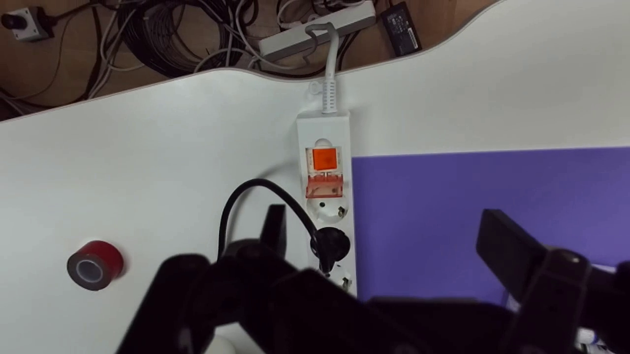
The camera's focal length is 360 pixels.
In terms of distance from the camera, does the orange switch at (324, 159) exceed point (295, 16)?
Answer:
No.
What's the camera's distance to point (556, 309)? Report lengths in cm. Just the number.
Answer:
8.4
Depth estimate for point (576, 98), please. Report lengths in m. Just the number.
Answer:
0.334
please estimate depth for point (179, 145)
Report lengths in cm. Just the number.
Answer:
37.4
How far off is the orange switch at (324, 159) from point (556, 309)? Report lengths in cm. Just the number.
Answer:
25.5
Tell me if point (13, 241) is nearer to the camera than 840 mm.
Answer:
Yes.
